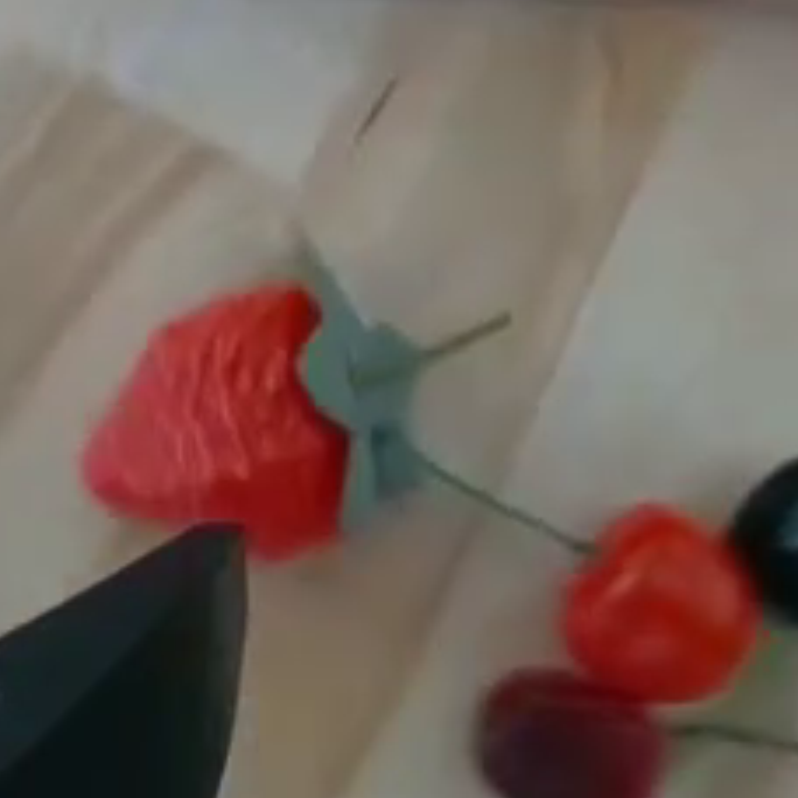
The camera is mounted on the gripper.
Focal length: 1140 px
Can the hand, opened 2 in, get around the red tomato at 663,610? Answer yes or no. yes
